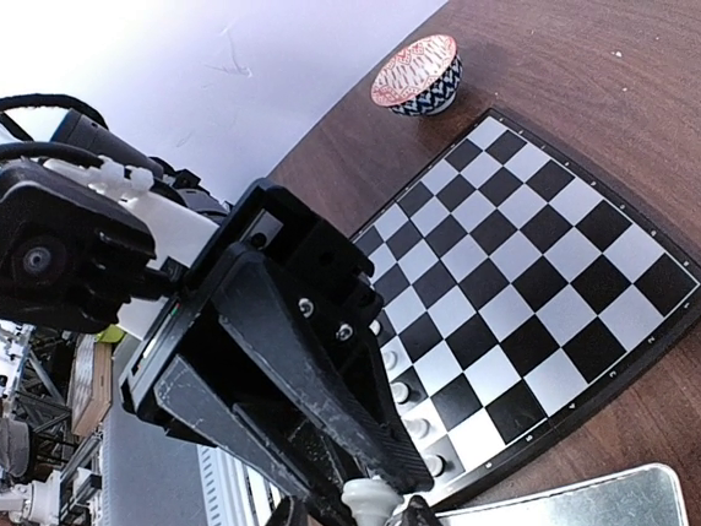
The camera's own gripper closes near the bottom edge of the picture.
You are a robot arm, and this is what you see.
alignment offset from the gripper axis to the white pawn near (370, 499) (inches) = right 0.2; up 0.2
